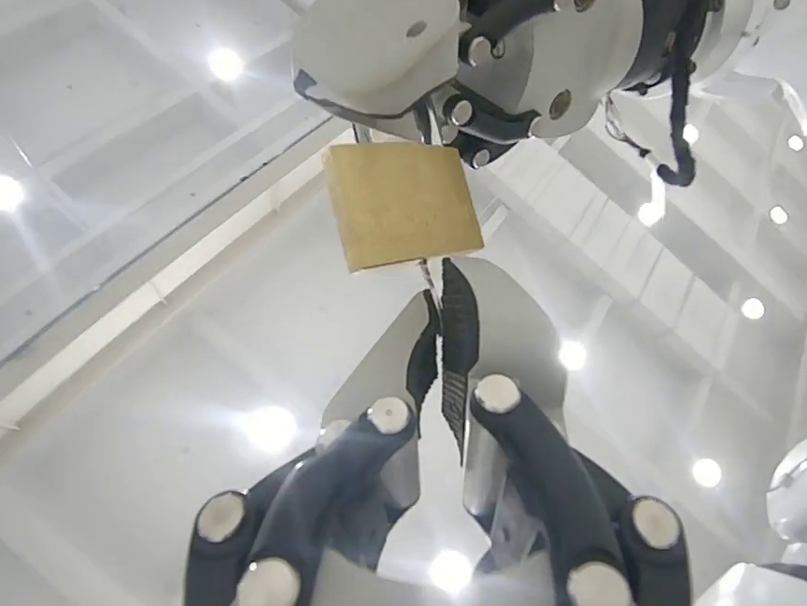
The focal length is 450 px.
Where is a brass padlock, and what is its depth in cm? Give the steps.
Pixel: (400, 204)
Edges: (333, 210), (468, 187)
Span in the image = sqrt((468 - 333)^2 + (210 - 187)^2) = 137 px
Actual span: about 4.5 cm
Distance from the camera = focal length * actual span / span in the image = 450 * 4.5 / 137 = 14.8 cm
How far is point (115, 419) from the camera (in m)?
2.56
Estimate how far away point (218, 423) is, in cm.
265.1
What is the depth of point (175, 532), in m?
2.45
